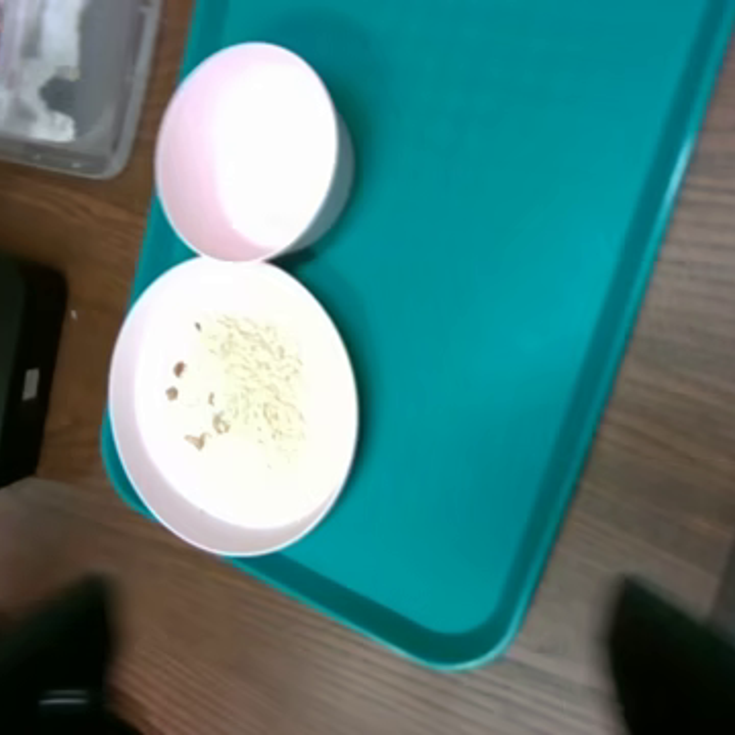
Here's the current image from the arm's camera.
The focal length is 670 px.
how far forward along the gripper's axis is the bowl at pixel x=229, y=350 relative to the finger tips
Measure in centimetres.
31.3 centimetres ahead.
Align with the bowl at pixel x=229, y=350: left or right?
Looks like left.
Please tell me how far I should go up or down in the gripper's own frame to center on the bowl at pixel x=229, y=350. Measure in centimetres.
Move the gripper 9.4 centimetres down.
